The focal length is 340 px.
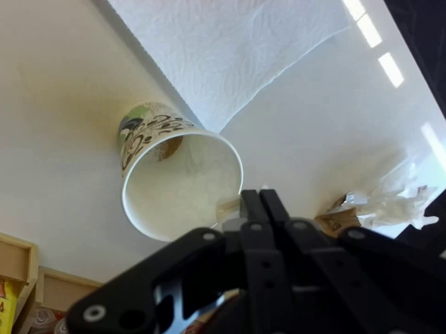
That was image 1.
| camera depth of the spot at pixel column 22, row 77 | 26.5 centimetres |
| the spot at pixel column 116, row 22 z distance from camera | 27.3 centimetres |
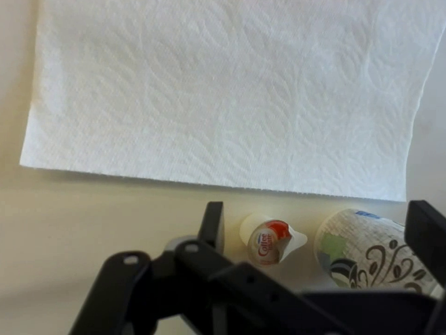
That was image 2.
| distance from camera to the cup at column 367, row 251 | 22.1 centimetres |
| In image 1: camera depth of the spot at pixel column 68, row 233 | 35.1 centimetres |
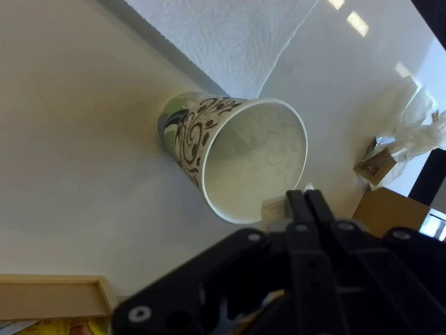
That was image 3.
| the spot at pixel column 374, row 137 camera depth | 49.2 centimetres |
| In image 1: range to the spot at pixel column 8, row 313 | 28.1 centimetres |
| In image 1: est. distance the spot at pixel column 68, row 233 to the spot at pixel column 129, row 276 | 29.1 centimetres |
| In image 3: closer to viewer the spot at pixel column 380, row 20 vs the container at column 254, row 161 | The container at column 254, row 161 |
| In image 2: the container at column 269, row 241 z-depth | 23.6 centimetres |
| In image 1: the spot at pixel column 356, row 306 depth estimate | 8.2 centimetres |
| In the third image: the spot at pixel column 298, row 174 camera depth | 26.2 centimetres |
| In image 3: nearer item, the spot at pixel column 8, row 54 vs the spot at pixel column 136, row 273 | The spot at pixel column 8, row 54 |
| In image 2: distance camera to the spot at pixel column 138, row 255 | 11.3 centimetres |
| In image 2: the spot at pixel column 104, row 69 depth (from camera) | 19.9 centimetres |
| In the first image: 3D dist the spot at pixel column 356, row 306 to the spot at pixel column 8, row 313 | 30.9 centimetres |
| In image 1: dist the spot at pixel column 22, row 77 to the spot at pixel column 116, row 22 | 8.8 centimetres |
